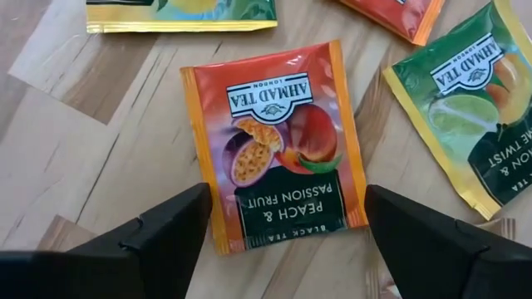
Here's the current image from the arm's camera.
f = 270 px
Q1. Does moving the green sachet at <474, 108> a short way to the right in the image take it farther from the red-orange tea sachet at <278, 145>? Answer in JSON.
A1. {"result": "yes"}

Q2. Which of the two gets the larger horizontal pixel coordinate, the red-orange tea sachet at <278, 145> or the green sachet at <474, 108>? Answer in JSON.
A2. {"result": "the green sachet"}

